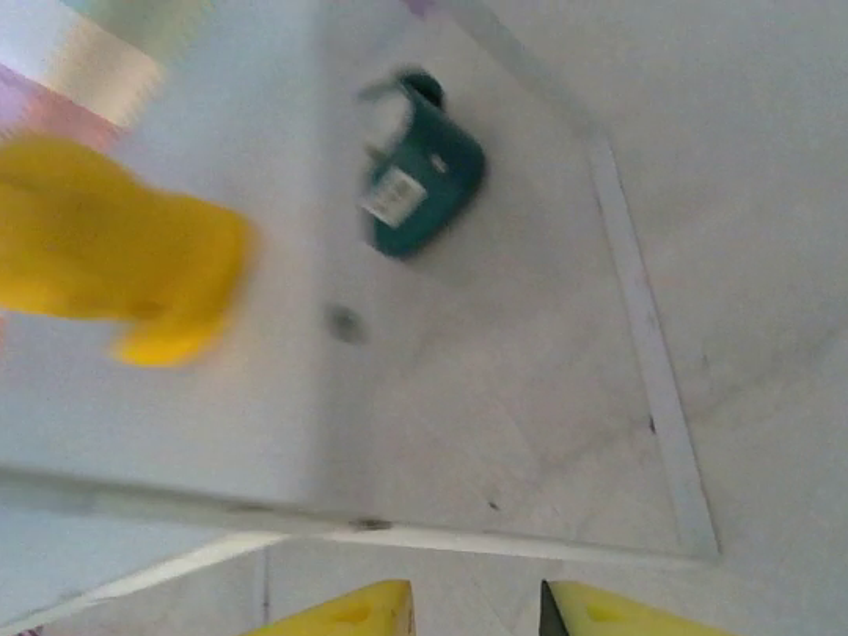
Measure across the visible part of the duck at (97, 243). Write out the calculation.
Real size ≈ 3.2 cm
Edge pixels: (68, 317), (127, 170)
Size in pixels = √((127 − 68)² + (317 − 170)²) = 158 px
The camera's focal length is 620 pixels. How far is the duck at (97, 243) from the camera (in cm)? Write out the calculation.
Depth = focal length × real size ÷ size in pixels = 620 × 3.2 ÷ 158 = 12.6 cm
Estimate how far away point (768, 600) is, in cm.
19.7
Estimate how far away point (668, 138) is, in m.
0.269
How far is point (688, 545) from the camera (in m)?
0.218
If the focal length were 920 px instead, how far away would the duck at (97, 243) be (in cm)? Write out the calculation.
Depth = focal length × real size ÷ size in pixels = 920 × 3.2 ÷ 158 = 18.6 cm
